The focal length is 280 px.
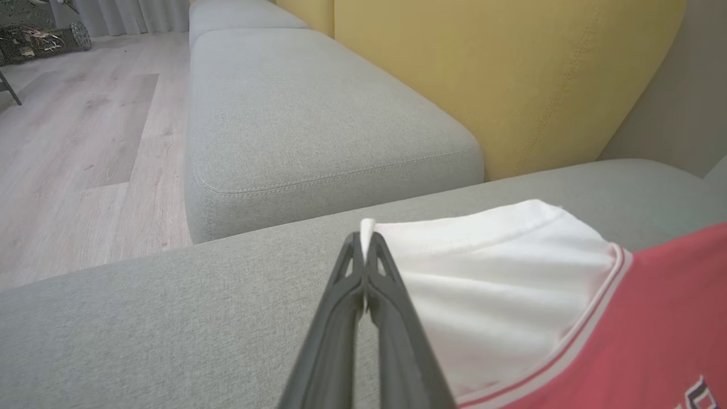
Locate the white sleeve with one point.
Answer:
(500,267)

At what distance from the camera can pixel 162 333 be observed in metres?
0.200

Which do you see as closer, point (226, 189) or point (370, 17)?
point (226, 189)

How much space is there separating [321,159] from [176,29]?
326.1cm

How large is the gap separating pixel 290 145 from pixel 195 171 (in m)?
0.151

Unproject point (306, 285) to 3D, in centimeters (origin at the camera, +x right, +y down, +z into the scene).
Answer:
(-4.9, 5.9, 23.8)

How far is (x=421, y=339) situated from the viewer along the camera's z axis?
0.207 ft

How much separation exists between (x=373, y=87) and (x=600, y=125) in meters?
0.495

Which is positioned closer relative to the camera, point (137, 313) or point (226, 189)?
point (137, 313)

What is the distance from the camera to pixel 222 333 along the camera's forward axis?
20.2 cm

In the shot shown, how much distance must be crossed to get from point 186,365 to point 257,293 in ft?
0.221

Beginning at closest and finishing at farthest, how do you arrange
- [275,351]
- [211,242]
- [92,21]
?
[275,351] < [211,242] < [92,21]

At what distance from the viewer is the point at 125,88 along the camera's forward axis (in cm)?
147.8

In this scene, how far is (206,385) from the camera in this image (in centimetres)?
17.5

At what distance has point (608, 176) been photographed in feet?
1.413

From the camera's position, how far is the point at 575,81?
0.456 m

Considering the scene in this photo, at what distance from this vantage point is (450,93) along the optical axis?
0.673 metres

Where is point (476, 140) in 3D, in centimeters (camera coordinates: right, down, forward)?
(25.7, -17.4, 63.0)
